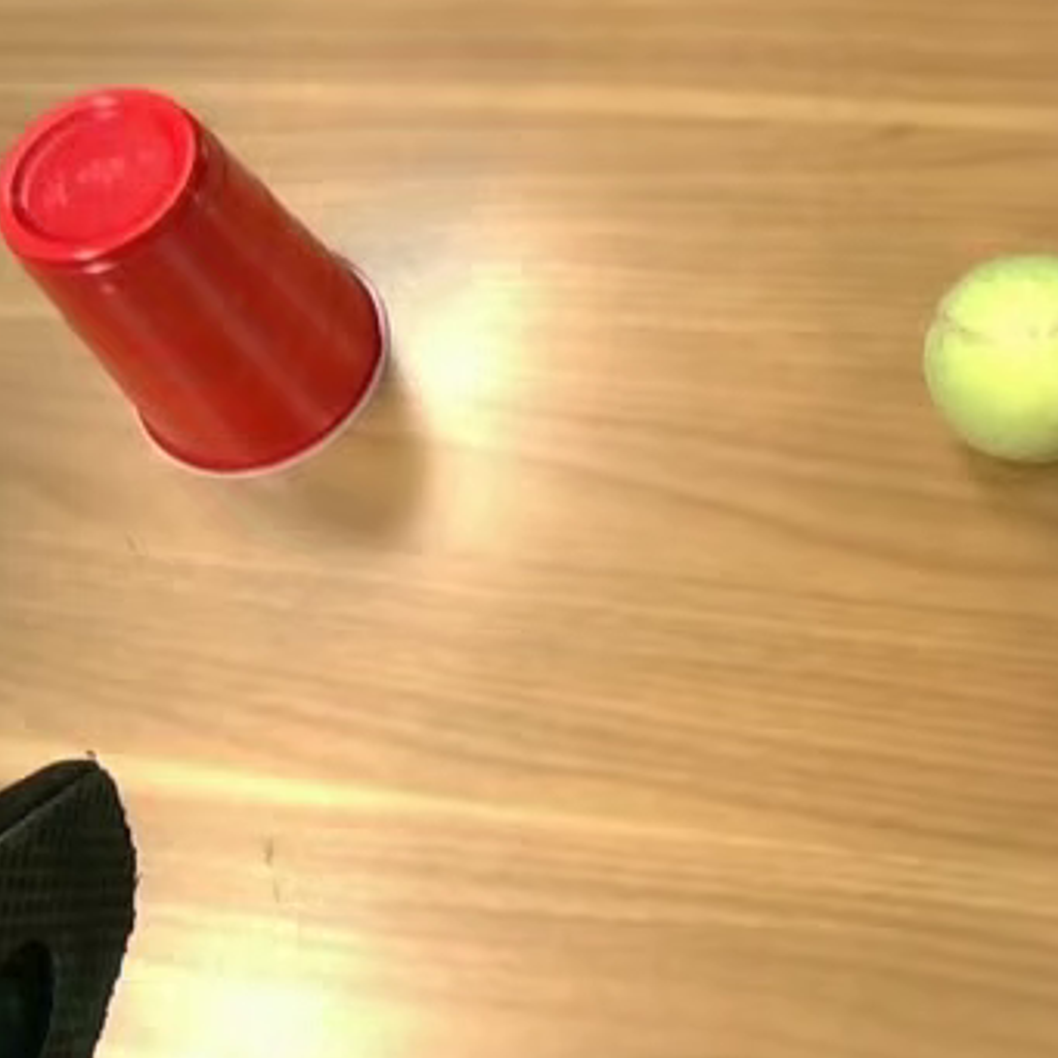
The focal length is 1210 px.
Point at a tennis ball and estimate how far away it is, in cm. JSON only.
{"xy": [1034, 342], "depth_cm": 34.7}
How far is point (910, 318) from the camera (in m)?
0.425
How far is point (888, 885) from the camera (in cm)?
34.4
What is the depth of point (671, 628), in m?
0.385
